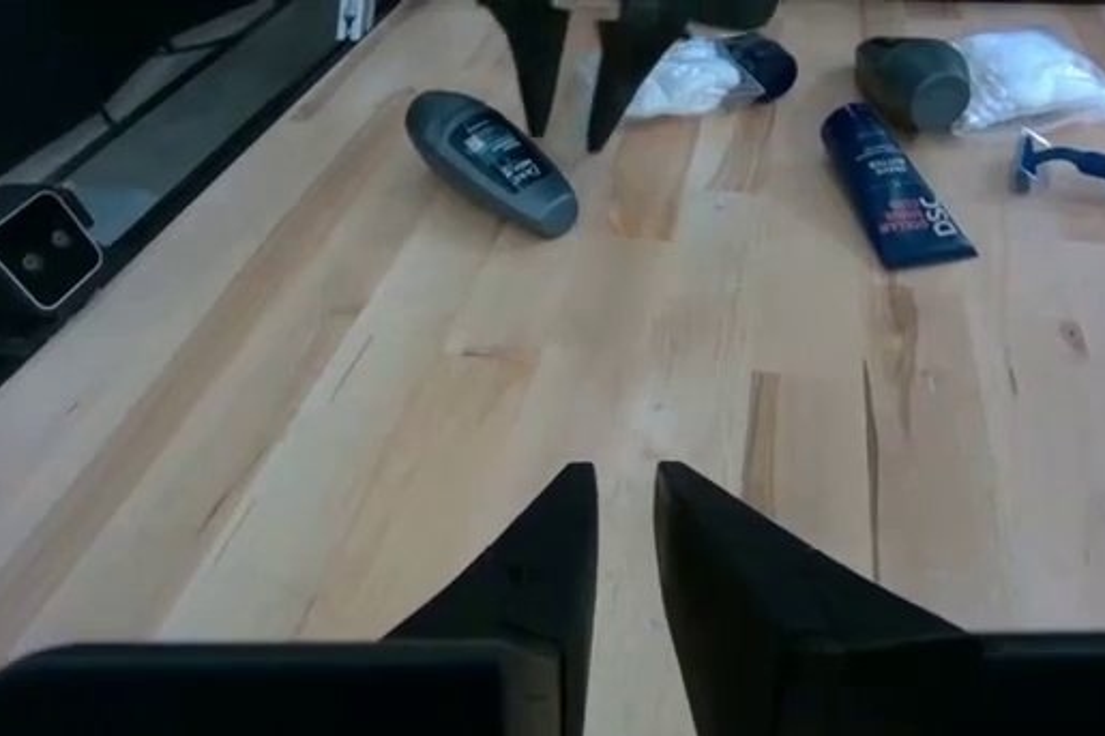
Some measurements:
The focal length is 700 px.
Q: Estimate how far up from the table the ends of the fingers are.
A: around 11.7 cm
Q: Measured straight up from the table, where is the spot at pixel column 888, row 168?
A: around 2.0 cm
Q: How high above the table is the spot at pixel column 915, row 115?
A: around 2.0 cm
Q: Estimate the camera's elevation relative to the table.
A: around 21.0 cm
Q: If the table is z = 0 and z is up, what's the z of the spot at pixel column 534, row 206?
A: around 2.0 cm
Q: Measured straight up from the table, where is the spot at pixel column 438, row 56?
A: around 0.0 cm
